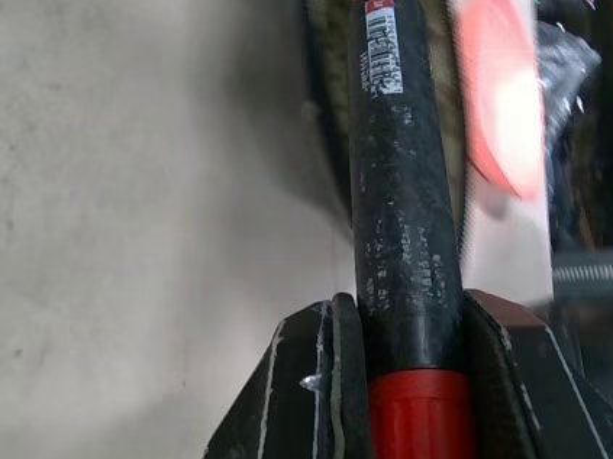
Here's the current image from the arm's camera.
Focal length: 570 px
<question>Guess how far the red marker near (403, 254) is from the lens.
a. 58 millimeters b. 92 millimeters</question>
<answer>b. 92 millimeters</answer>
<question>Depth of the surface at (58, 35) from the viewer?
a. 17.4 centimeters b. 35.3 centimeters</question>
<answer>a. 17.4 centimeters</answer>
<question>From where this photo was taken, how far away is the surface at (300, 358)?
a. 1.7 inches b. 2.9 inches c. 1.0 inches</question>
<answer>b. 2.9 inches</answer>
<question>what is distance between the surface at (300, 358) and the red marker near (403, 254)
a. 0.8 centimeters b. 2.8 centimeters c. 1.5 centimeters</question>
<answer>b. 2.8 centimeters</answer>
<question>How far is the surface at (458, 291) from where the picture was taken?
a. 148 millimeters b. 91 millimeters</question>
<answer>b. 91 millimeters</answer>
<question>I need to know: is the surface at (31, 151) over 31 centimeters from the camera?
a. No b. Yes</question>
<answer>a. No</answer>
